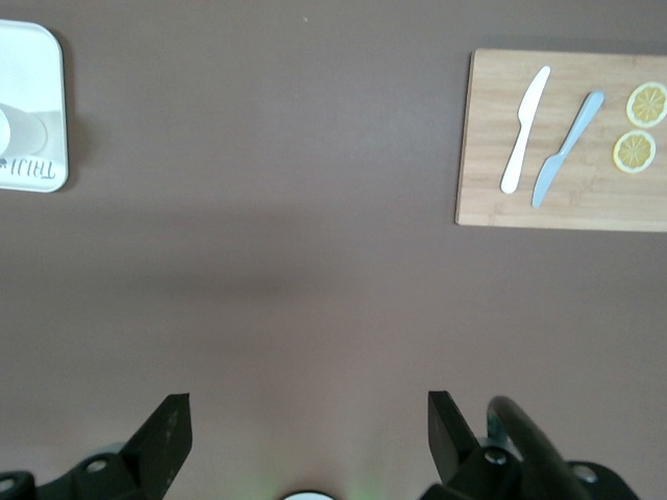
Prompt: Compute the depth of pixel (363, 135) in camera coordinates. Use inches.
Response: ~22.5 inches

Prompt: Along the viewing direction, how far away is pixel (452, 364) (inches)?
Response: ~25.4 inches

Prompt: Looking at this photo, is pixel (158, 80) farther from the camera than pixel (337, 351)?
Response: nope

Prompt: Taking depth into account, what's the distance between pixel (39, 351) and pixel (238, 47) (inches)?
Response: ~22.0 inches

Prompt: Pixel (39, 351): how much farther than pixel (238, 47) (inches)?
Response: ~3.5 inches

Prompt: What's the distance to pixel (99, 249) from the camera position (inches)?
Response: ~23.7 inches

